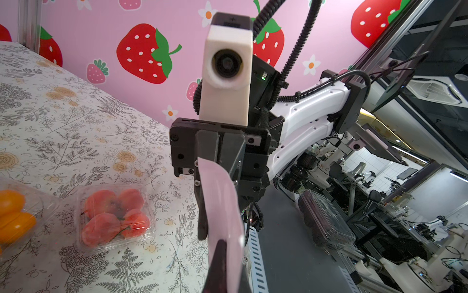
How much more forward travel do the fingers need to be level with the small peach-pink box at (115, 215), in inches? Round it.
approximately 4 in
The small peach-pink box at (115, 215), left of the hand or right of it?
left
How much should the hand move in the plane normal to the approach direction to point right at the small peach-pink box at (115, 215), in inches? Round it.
left: 6 in; down: 4 in
